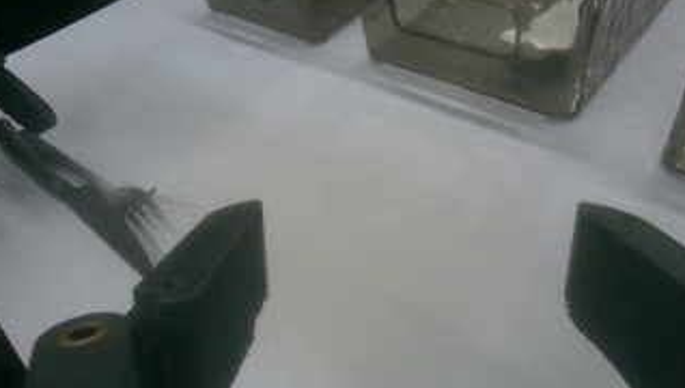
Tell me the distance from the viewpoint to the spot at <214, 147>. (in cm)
approximately 30.4cm
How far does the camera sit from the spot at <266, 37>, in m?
approximately 0.388m
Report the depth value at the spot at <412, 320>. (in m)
approximately 0.194m
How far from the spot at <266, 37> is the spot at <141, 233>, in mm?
approximately 200mm
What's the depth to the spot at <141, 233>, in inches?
approximately 10.4in
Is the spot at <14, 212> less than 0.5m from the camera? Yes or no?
yes
